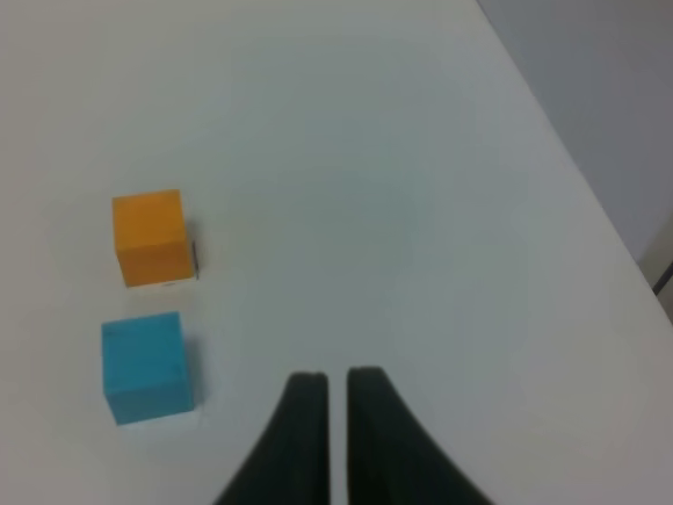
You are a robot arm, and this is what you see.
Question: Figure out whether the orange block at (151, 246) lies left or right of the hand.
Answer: left

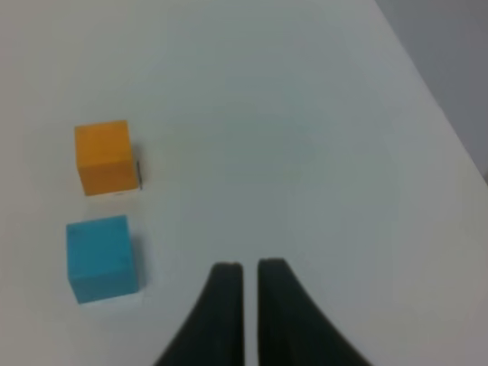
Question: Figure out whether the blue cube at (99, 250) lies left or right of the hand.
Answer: left

